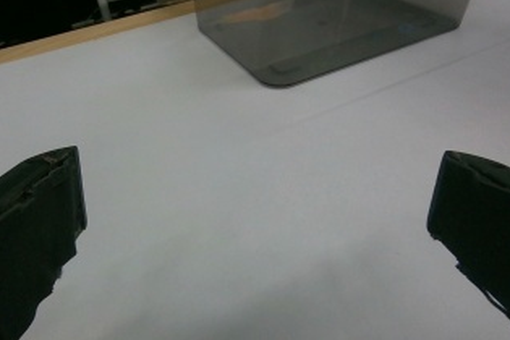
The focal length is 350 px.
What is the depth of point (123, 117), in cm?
26.8
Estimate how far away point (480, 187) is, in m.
0.08
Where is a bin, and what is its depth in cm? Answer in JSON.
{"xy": [334, 20], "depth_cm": 25.9}
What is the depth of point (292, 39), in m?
0.25
